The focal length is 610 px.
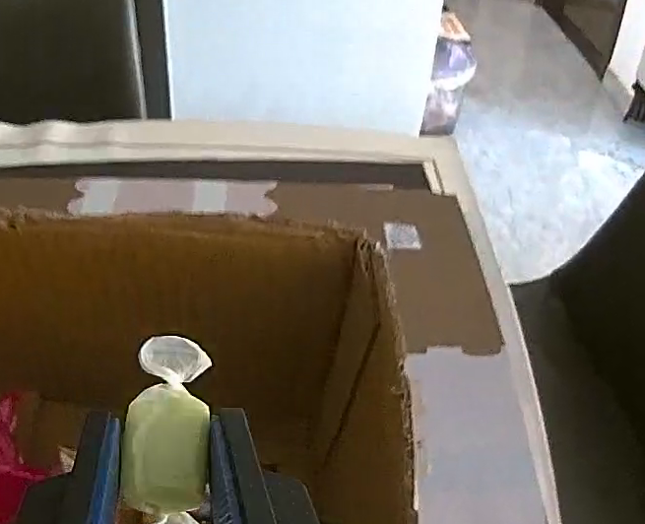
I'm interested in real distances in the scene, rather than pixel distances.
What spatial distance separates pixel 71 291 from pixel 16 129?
35.4 centimetres

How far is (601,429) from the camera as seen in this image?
62.2 cm

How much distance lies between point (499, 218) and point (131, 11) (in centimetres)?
132.4

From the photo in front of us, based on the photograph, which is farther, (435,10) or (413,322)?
(435,10)

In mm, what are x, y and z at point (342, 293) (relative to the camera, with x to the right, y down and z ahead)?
(8, 12, 246)

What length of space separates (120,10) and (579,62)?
8.481 feet

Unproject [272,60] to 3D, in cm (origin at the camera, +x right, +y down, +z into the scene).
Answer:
(-9.7, -44.4, 129.3)

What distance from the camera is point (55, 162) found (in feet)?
1.583

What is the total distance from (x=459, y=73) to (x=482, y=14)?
52.70 inches

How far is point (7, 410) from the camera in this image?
257 millimetres

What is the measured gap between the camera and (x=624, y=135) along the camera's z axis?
85.13 inches

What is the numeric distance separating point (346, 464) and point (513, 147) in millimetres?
1899

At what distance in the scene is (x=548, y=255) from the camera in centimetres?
161.4

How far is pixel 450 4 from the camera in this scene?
2.876 meters

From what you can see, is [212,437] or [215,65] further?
[215,65]

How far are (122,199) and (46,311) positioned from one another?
22.1 cm

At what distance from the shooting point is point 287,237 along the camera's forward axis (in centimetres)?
22.5

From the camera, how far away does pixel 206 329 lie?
26.2 centimetres

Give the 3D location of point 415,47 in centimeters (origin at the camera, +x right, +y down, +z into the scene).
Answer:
(22.5, -47.0, 129.5)

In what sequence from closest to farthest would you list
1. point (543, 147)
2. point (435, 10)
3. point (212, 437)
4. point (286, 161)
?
point (212, 437), point (286, 161), point (435, 10), point (543, 147)

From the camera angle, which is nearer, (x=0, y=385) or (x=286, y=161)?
(x=0, y=385)

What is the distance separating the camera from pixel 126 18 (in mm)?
583

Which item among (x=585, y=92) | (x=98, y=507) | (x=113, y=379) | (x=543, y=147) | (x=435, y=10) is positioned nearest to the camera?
(x=98, y=507)
